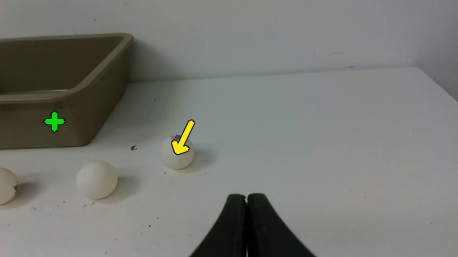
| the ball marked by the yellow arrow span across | 3.8 centimetres. |
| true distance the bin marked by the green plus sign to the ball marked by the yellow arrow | 16.2 centimetres. |
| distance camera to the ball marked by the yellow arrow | 35.6 centimetres. |
